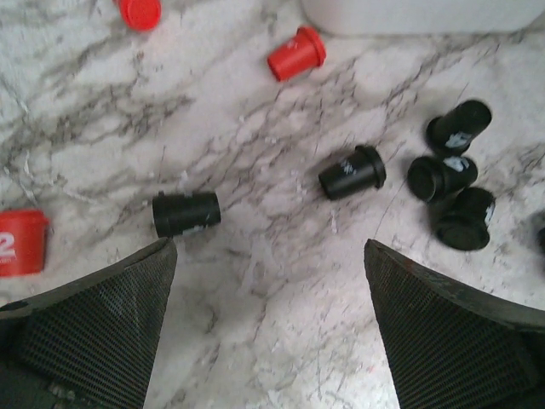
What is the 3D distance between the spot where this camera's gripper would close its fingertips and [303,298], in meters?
0.102

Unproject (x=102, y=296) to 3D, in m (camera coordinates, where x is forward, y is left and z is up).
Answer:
(0.088, 0.045, -0.024)

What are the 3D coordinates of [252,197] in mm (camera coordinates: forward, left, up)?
(259, 15, 7)

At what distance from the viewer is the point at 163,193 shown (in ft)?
0.763

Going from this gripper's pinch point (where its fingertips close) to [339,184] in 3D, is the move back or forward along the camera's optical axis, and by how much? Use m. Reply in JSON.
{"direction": "forward", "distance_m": 0.087}

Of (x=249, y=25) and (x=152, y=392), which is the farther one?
(x=249, y=25)

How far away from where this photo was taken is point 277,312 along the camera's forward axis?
232mm

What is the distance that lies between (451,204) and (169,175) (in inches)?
8.70

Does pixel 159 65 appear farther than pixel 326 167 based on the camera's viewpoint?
Yes

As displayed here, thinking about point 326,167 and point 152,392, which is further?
point 326,167

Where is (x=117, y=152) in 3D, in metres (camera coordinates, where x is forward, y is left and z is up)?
(0.268, 0.126, 0.043)

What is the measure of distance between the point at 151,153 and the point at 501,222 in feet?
0.923

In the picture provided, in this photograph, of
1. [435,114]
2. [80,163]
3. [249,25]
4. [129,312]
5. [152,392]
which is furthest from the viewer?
[249,25]

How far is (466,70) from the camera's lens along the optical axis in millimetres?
301

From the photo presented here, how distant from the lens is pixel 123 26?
0.309m

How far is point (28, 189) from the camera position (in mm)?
257

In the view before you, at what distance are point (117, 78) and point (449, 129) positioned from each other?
0.278 m

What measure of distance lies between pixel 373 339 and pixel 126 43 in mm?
323

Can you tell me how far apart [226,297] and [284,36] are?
0.239 meters

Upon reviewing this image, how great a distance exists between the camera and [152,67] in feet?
0.968

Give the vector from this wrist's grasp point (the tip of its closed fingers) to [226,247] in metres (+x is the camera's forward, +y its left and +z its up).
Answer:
(0.096, 0.028, -0.013)

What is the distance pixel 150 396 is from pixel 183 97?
22.8 cm

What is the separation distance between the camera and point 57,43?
302mm

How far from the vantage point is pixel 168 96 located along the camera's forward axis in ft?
0.938

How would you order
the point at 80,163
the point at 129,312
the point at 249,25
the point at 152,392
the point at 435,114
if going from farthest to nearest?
the point at 249,25, the point at 435,114, the point at 80,163, the point at 152,392, the point at 129,312

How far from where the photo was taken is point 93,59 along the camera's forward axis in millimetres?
297

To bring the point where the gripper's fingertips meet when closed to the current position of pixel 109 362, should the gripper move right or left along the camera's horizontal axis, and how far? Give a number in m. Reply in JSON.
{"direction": "left", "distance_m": 0.039}
